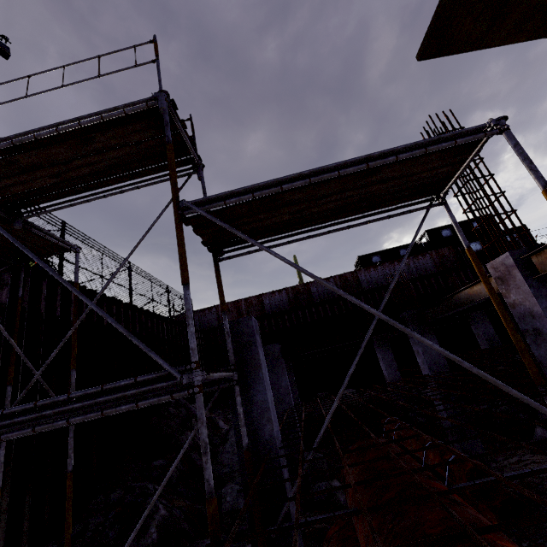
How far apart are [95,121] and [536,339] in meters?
7.65

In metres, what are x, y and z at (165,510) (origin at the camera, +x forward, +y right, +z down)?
(6.30, -2.49, 5.46)

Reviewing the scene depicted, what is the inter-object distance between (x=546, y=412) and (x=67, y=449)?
9713 millimetres

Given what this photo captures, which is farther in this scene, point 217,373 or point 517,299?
point 517,299

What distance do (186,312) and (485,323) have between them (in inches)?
615

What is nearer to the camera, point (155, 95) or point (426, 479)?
point (426, 479)

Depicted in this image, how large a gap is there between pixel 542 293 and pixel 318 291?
18.0 meters

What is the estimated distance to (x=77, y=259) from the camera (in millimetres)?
6949

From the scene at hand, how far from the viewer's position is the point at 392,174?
3.80m

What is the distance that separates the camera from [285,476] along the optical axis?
4.04 m

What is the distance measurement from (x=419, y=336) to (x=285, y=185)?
2.15 m

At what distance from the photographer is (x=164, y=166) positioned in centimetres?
530

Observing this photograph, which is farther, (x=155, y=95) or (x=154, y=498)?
(x=155, y=95)

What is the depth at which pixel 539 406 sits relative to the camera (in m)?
2.22

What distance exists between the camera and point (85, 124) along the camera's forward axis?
4047 millimetres

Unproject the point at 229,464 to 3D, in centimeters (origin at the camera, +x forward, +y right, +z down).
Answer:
(967, -156, 676)

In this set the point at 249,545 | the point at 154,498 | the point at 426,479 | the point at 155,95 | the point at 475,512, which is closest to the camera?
the point at 475,512

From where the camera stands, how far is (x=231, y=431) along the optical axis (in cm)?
1244

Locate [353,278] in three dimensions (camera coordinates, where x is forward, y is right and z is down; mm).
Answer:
(20109, 5876, 346)

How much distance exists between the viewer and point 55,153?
454 cm

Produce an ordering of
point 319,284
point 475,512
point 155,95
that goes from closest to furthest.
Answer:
point 475,512 < point 155,95 < point 319,284

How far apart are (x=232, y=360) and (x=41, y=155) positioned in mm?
4592

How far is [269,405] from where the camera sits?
4.19 meters
